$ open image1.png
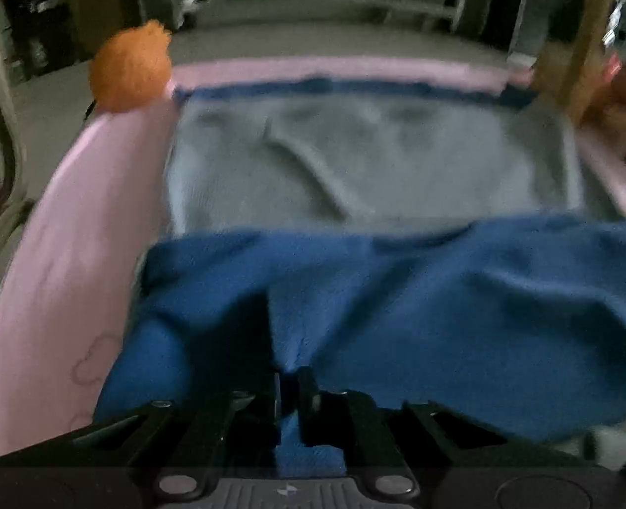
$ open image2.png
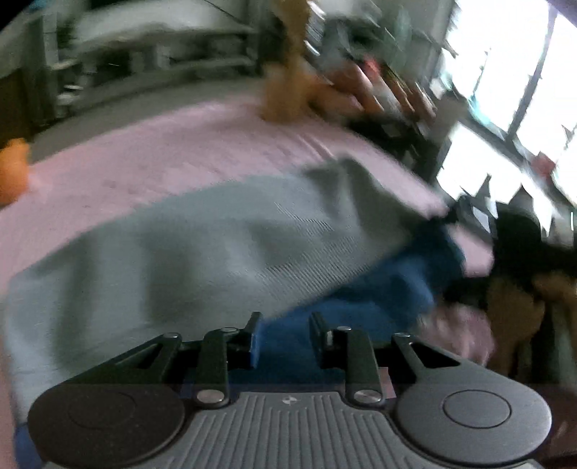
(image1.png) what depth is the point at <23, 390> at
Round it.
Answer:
It's 6 inches away.
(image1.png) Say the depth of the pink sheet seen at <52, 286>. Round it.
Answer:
Approximately 9 inches.
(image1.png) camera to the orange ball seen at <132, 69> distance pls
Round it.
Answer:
13 inches or so.
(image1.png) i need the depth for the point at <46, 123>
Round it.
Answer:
It's about 49 inches away.
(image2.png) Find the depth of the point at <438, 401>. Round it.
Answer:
Its depth is about 2 inches.
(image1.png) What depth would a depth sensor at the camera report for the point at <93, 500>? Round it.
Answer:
The depth is 2 inches.
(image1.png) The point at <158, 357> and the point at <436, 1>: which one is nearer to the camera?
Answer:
Closer: the point at <158, 357>
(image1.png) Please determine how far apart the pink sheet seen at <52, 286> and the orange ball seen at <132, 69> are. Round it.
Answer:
Roughly 10 inches.
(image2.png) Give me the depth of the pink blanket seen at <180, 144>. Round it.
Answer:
About 14 inches.
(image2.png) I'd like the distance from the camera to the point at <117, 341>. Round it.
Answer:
About 6 inches.
